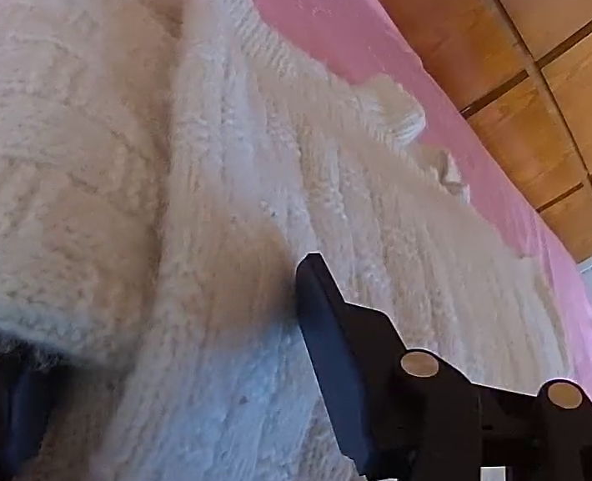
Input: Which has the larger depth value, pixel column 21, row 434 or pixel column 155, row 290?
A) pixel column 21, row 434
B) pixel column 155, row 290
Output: B
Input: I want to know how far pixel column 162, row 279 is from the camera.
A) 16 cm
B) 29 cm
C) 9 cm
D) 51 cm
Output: C
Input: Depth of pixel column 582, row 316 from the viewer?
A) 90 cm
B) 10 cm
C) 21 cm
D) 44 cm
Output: A
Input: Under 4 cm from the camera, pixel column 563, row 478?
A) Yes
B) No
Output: B
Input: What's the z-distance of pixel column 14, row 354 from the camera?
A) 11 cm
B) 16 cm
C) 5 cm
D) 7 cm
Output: D
